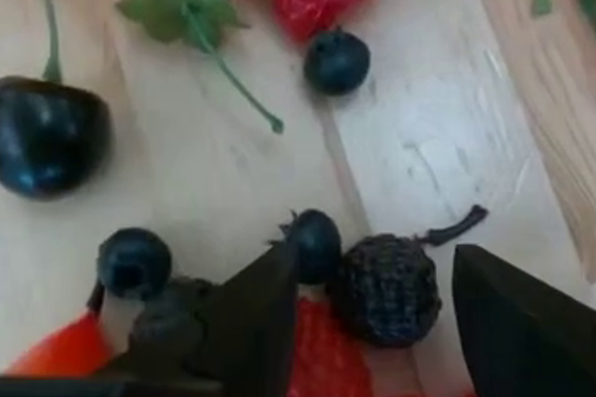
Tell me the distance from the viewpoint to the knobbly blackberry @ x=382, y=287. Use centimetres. I'd say 11.0 centimetres.
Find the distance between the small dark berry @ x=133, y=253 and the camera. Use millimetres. The depth is 114 millimetres.
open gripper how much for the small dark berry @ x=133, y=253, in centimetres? That'd be about 1.5 centimetres.
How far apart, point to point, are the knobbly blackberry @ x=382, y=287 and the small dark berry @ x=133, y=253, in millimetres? They're about 51 millimetres apart.
